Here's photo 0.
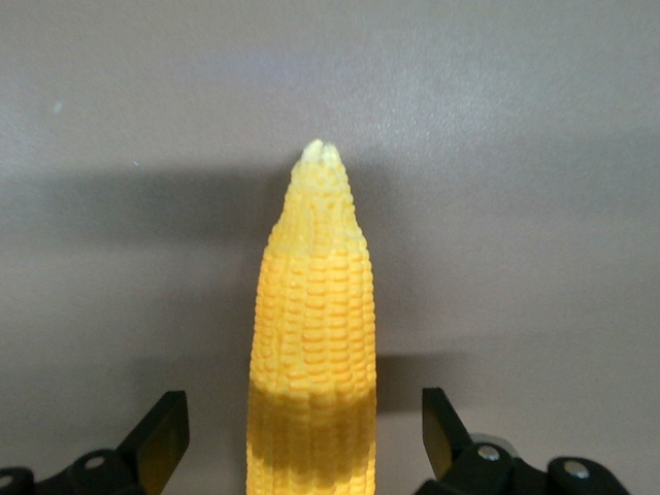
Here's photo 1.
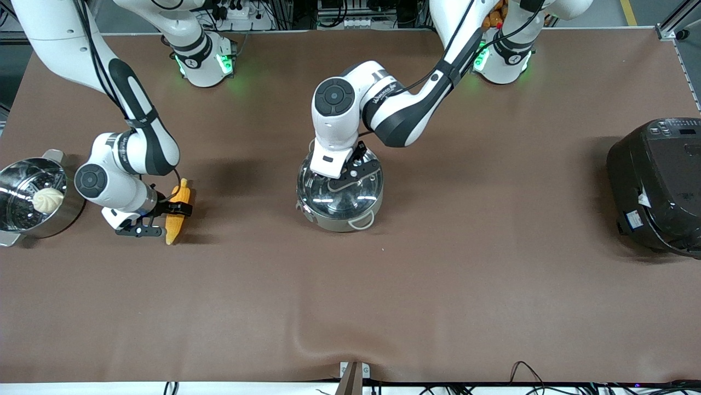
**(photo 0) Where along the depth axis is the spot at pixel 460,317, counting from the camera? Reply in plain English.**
From the lens, the spot at pixel 460,317 is about 16.7 cm away.

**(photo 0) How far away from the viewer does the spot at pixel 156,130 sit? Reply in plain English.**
The camera is separated from the spot at pixel 156,130 by 14.8 cm.

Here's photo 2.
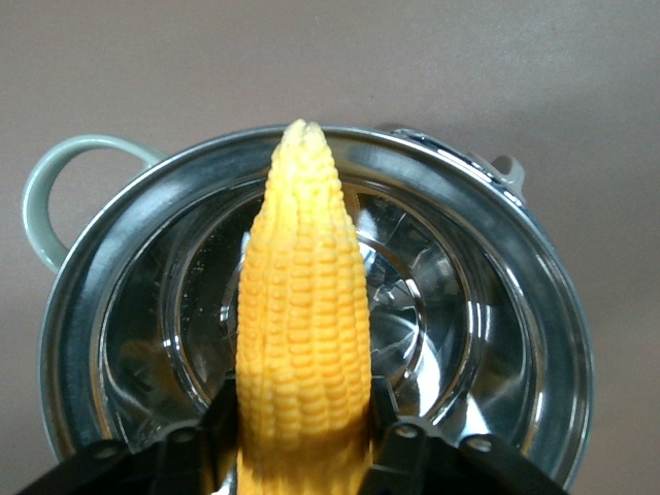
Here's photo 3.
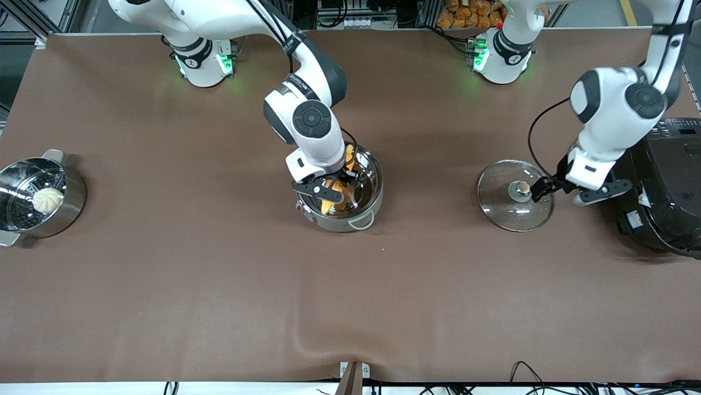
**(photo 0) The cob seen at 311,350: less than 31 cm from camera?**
yes

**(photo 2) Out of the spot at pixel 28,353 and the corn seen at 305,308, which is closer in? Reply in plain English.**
Between the spot at pixel 28,353 and the corn seen at 305,308, the one closer to the camera is the corn seen at 305,308.

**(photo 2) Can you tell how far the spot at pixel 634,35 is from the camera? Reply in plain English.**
In camera coordinates, the spot at pixel 634,35 has a depth of 25.2 cm.

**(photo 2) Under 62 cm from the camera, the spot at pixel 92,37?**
yes

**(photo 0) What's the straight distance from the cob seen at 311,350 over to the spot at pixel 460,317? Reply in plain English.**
Straight-line distance, the cob seen at 311,350 to the spot at pixel 460,317: 7.1 cm.

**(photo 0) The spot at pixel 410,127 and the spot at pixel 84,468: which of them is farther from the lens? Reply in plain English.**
For the spot at pixel 410,127 versus the spot at pixel 84,468, the deeper object is the spot at pixel 410,127.

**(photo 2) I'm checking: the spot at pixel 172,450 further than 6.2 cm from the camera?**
yes

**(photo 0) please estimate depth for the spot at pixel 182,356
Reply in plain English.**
The z-distance from the camera to the spot at pixel 182,356 is 17.0 cm.

